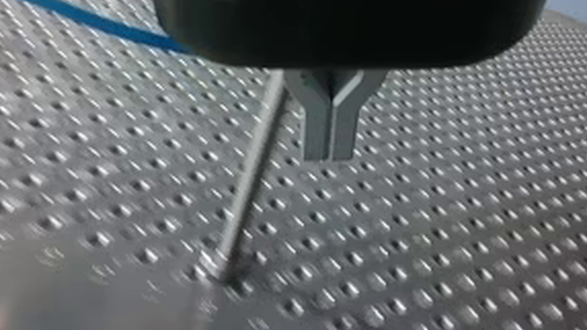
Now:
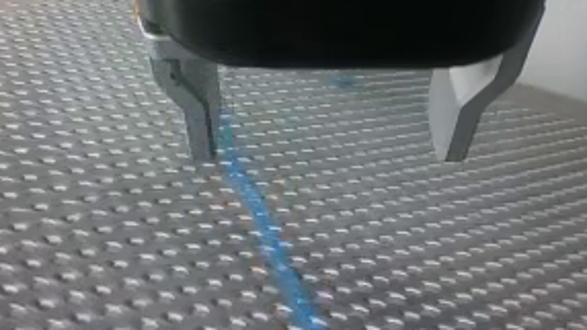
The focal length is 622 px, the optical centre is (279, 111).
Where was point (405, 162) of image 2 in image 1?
hidden
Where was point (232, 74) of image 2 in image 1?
out of view
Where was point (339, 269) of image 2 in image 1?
hidden
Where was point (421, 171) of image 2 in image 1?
hidden
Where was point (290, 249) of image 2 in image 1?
hidden
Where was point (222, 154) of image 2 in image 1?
out of view
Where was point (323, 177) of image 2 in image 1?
hidden
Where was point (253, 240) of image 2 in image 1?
hidden
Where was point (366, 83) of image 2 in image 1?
out of view
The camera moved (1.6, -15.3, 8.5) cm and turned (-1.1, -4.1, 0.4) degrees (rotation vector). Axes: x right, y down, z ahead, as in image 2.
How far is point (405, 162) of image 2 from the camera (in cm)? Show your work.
In image 1: hidden, so can't triangulate
Depth ~ 50.0 cm
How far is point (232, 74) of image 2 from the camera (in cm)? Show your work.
In image 1: out of view, so can't triangulate
Depth ~ 56.8 cm
